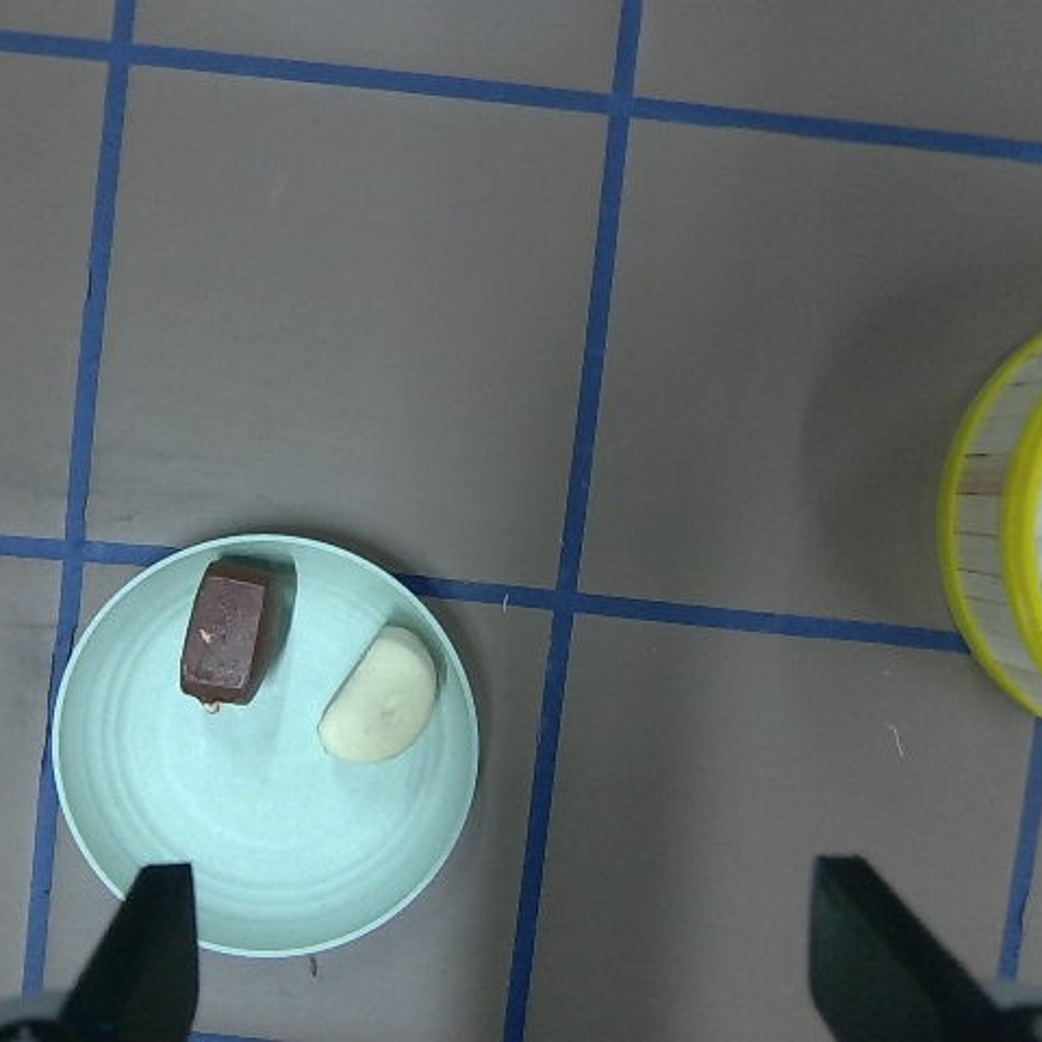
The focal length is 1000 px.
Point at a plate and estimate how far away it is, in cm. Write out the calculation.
Position in the image: (309, 847)
Endpoints: (84, 636), (450, 849)
Size in pixels = sqrt((450 - 84)^2 + (849 - 636)^2) = 423 px
True size ≈ 19.8 cm
Depth = focal length * true size / size in pixels = 1000 * 19.8 / 423 = 46.8 cm
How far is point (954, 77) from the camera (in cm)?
48.0
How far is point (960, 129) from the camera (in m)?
0.481
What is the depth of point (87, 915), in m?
0.499
